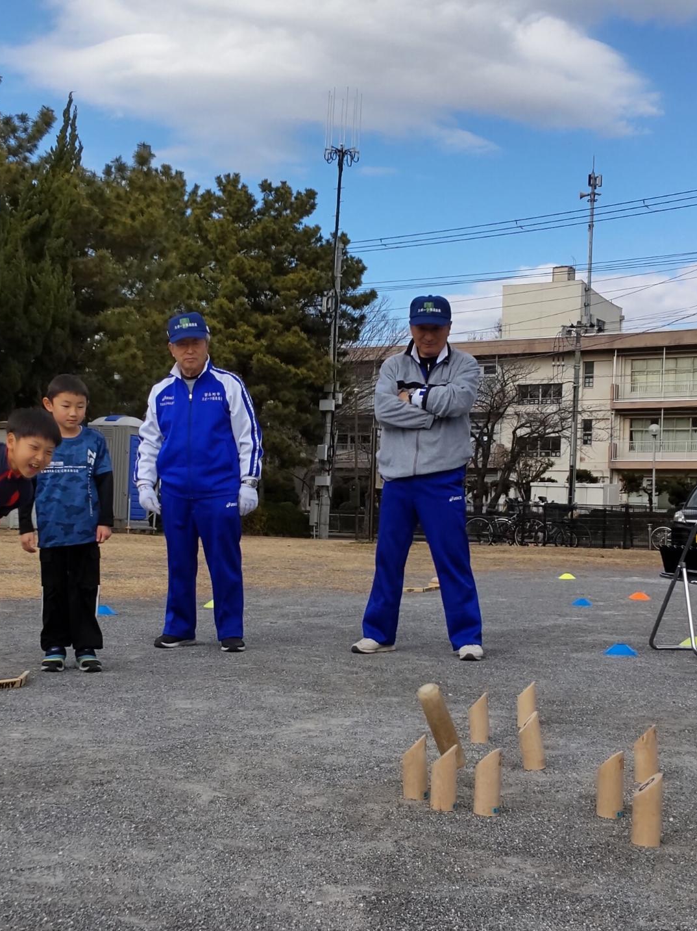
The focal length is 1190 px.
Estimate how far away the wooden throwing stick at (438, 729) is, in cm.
338.9
